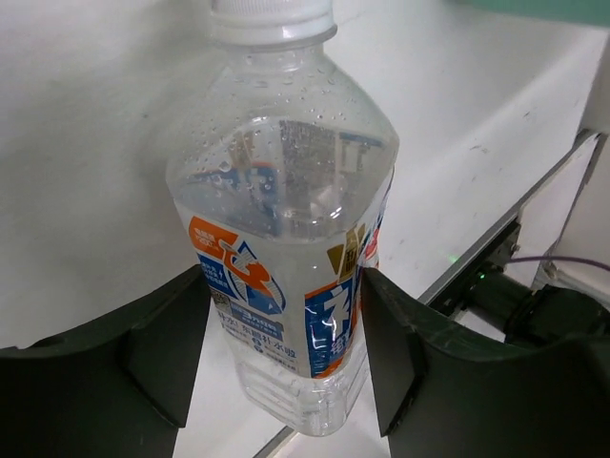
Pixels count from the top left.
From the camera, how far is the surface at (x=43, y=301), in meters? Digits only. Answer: 0.146
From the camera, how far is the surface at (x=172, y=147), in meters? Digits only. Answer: 0.150
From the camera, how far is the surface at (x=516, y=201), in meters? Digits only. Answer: 0.454
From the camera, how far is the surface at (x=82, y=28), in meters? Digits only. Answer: 0.114
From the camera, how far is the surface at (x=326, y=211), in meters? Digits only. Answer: 0.121
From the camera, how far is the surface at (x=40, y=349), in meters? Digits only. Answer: 0.065
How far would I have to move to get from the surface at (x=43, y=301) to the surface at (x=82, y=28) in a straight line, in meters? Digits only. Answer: 0.102
